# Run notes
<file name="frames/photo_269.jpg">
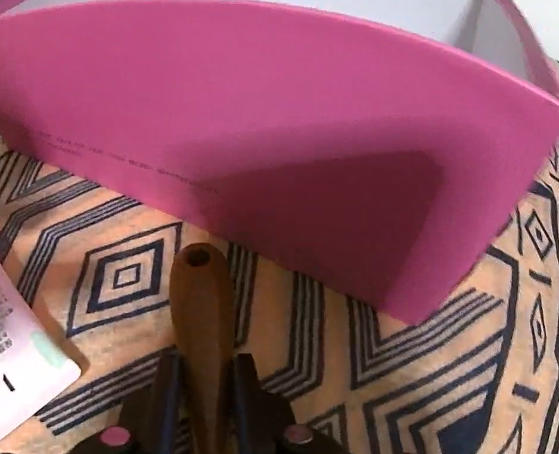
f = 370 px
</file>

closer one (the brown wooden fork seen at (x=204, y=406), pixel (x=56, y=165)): The brown wooden fork seen at (x=204, y=406).
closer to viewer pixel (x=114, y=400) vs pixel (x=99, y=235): Pixel (x=114, y=400).
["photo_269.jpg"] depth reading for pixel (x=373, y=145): 9 centimeters.
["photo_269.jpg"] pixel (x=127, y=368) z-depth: 12 centimeters.
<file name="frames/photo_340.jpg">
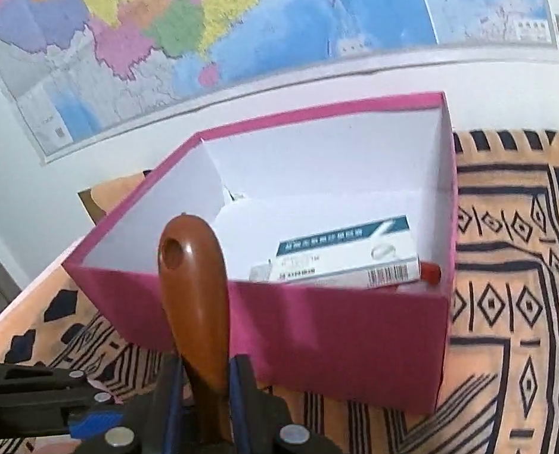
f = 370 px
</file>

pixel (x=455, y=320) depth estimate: 24 centimeters.
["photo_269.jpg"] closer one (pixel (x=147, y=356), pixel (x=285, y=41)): Pixel (x=285, y=41).
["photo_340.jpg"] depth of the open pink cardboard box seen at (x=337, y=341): 18 centimeters.
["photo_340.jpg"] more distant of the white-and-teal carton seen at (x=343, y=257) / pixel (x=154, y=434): The white-and-teal carton seen at (x=343, y=257).
